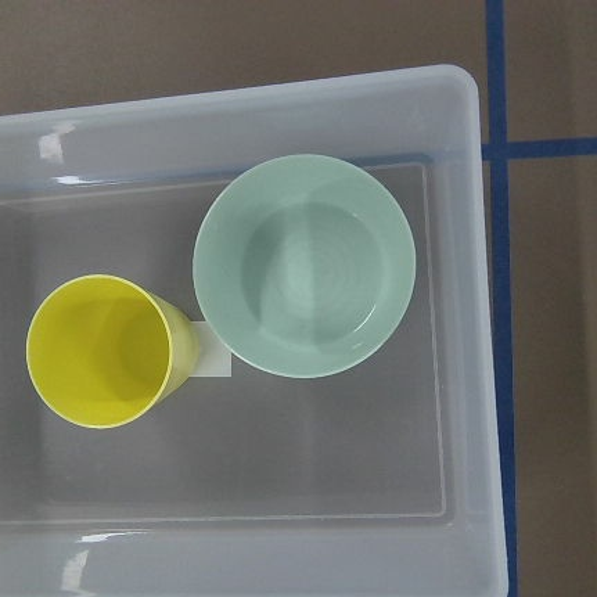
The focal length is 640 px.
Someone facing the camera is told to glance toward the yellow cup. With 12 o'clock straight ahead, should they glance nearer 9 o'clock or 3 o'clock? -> 3 o'clock
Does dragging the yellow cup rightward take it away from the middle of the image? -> no
